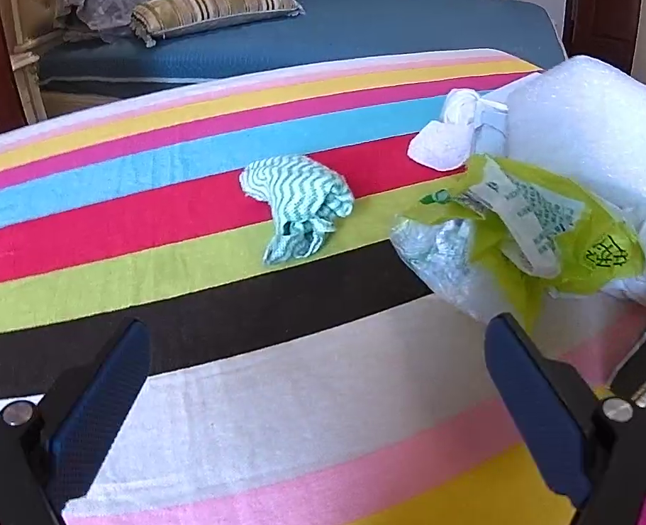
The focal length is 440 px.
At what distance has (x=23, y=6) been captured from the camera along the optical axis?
1.29m

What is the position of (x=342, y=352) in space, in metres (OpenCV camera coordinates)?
(0.008, 0.039, 0.184)

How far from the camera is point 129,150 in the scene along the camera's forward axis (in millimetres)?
334

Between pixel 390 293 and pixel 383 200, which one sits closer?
pixel 390 293

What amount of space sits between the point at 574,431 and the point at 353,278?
15.5 centimetres

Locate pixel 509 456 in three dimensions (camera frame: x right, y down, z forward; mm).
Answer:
(68, 74, 141)

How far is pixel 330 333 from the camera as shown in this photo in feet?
0.63

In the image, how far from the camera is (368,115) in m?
0.36

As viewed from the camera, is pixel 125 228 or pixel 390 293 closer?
pixel 390 293

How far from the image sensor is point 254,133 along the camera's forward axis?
13.57 inches

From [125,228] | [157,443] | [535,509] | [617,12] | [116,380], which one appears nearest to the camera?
[116,380]

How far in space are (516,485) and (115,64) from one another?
153.3 centimetres

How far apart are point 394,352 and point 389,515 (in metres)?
0.07

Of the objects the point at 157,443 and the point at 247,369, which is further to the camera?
the point at 247,369

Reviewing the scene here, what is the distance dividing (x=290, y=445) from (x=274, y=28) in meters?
1.33

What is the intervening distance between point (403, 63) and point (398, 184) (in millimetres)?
267

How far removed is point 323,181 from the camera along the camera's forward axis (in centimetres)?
21.4

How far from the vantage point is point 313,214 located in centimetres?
21.7

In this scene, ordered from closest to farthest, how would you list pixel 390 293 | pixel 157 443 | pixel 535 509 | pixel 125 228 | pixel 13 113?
pixel 535 509 < pixel 157 443 < pixel 390 293 < pixel 125 228 < pixel 13 113

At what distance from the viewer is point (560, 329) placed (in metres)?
0.18

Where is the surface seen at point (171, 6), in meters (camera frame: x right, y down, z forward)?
(-0.494, -0.810, 1.175)

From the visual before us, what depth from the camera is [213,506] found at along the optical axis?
13.3 centimetres
